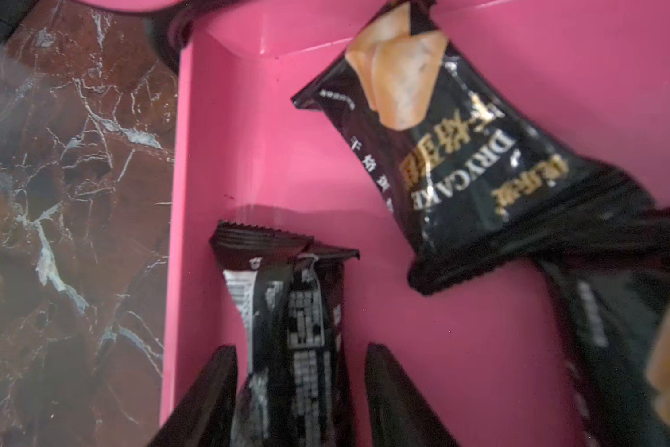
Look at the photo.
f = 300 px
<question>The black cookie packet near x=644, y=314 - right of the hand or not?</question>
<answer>Yep.</answer>
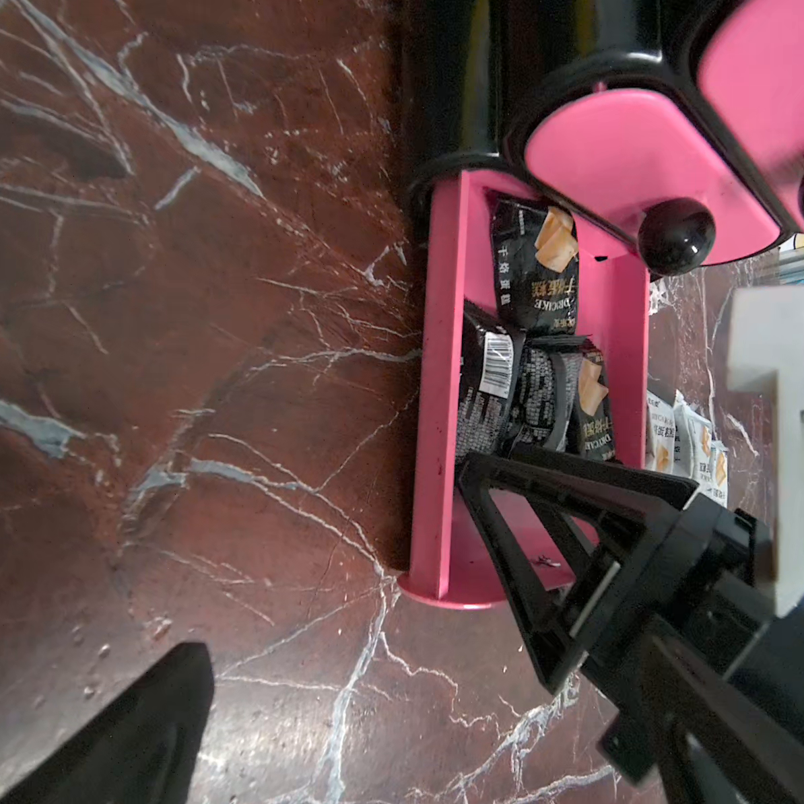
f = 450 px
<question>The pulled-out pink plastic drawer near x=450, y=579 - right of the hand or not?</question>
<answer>Yep.</answer>
